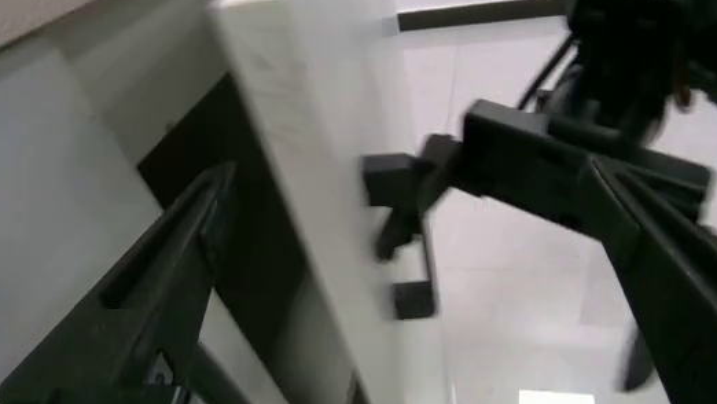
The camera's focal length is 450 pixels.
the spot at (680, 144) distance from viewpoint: 43.2 inches
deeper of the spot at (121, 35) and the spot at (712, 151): the spot at (712, 151)
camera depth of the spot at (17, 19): 4.7 inches
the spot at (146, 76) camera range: 6.7 inches
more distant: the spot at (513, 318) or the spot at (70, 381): the spot at (513, 318)
